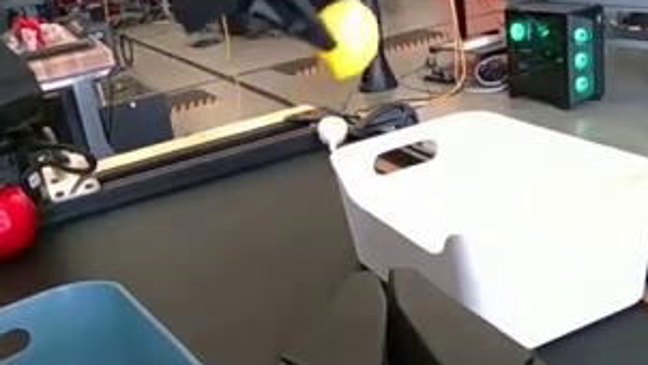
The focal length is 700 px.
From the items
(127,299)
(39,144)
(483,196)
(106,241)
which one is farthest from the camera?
(39,144)

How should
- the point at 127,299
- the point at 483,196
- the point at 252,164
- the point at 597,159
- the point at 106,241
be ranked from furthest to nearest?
the point at 252,164, the point at 106,241, the point at 483,196, the point at 597,159, the point at 127,299

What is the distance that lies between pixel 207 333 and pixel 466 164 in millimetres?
242

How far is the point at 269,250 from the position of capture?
1.856 ft

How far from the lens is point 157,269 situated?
22.32 inches

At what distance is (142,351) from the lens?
14.56 inches

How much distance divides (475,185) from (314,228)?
0.140m

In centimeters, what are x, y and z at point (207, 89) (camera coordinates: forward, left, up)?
(422.8, 71.1, 56.5)

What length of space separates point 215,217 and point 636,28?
12.125ft

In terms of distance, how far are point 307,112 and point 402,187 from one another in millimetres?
352

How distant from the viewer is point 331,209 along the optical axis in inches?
24.76

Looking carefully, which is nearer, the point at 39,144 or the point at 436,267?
the point at 436,267

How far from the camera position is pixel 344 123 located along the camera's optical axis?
79.7cm

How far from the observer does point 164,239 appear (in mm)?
624

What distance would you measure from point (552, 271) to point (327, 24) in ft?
0.840

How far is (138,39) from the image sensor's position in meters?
4.718

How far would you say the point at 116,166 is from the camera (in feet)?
2.572

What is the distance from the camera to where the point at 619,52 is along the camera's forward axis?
420.3cm

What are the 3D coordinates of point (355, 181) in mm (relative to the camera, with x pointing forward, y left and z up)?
(518, -23, 1)

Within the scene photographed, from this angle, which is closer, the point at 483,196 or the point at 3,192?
the point at 483,196

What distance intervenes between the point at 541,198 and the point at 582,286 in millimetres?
106

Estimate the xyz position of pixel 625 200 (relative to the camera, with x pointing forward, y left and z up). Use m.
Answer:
(0.394, -0.169, -0.010)

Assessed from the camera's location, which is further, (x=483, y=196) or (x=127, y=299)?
(x=483, y=196)
